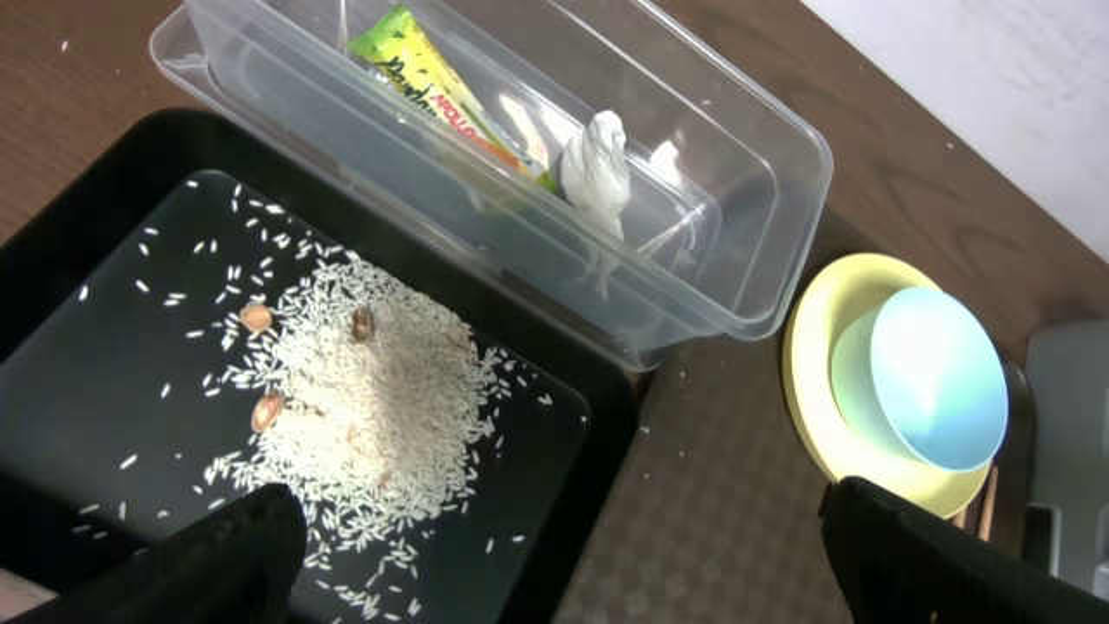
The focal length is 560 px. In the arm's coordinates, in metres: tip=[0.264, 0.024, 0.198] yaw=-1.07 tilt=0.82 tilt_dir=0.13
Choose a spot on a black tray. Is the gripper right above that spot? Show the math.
Black tray: at (82, 415)
Where the gripper would land: (406, 492)
Offset right in the picture ≈ -0.141 m
Offset up in the picture ≈ 0.030 m
Picture right, in the arm's axes = (cos(yaw), sin(yaw)) = (cos(-1.07), sin(-1.07)) = (0.480, -0.877)
Picture up, in the arm's axes = (-sin(yaw), cos(yaw)) = (0.877, 0.480)
Move = offset right × picture right + offset up × picture up = -0.141 × (0.480, -0.877) + 0.030 × (0.877, 0.480) = (-0.041, 0.138) m
Goal = tip + move = (0.264, 0.024) + (-0.041, 0.138) = (0.223, 0.162) m
Distance to move = √((-0.041)² + 0.138²) = 0.144 m
Lined up (within 0.02 m)? 0.144 ≥ 0.02, so no
